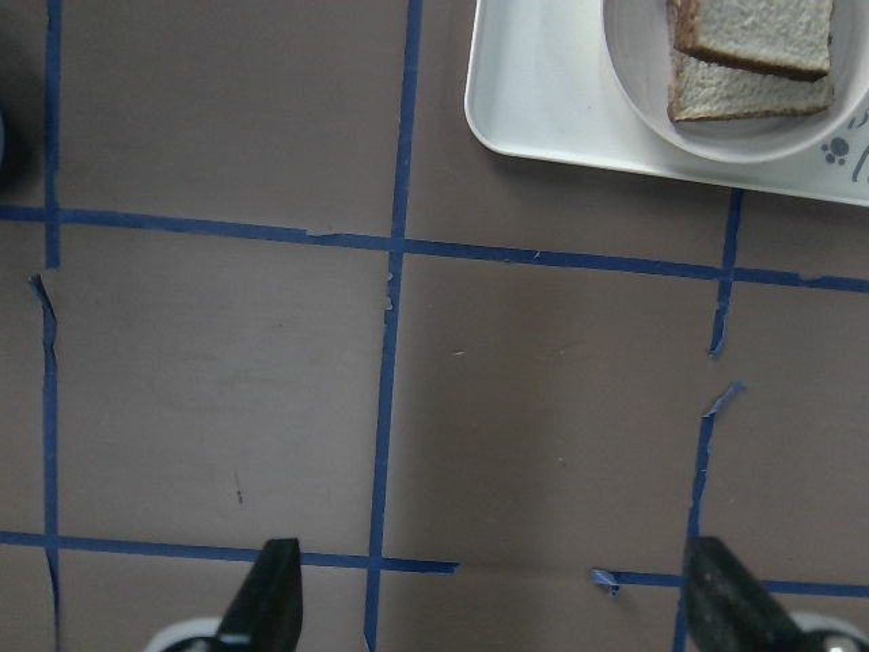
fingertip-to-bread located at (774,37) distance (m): 0.397
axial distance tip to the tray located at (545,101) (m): 0.300
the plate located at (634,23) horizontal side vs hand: right
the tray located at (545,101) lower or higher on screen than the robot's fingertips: higher
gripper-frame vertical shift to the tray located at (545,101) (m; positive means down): -0.183
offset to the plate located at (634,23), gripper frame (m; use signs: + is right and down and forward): [0.121, -0.236, 0.305]
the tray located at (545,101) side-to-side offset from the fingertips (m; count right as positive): 0.059
